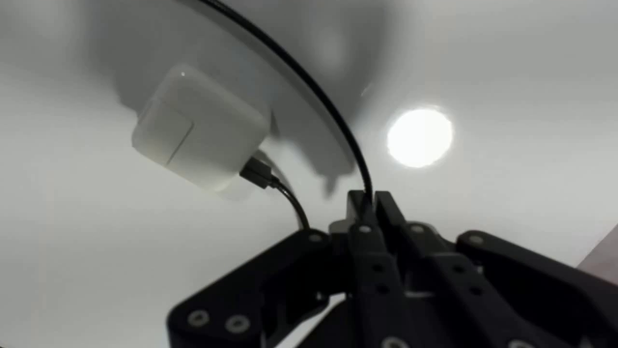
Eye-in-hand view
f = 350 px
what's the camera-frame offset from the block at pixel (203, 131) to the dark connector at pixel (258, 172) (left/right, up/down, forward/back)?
17 millimeters to the right, 17 millimeters down, 31 millimeters forward
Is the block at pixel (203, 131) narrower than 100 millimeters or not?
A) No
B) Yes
B)
